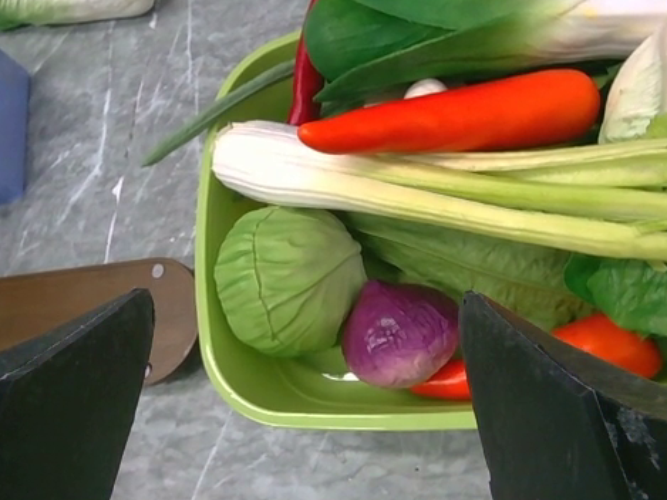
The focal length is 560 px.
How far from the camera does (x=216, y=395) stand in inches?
16.59

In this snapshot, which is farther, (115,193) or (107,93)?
(107,93)

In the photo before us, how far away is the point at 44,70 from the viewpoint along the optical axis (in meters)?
0.622

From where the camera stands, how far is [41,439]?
0.302 feet

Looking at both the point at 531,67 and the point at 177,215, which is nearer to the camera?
the point at 531,67

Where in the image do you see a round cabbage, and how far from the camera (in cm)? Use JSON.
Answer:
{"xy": [285, 279], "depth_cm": 32.4}

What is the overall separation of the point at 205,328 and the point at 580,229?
0.222m

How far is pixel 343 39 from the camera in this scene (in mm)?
331

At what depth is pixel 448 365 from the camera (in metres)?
0.338

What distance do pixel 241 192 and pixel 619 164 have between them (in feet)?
0.751

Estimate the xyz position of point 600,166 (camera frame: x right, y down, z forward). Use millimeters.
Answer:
(131, -41, 275)

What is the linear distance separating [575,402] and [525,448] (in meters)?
0.025

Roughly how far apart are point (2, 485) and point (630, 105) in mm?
315

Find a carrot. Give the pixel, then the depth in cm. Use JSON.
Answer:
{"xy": [454, 117], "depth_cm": 30.9}

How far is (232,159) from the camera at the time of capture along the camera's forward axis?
1.200 ft

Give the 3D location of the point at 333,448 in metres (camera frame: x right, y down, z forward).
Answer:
(0.000, 0.134, 0.380)

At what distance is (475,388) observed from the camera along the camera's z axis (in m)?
0.136

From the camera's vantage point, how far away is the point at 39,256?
0.530 m

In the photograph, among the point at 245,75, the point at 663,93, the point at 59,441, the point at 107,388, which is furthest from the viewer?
the point at 245,75

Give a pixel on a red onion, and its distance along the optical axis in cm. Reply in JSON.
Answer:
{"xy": [400, 328], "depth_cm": 31.6}
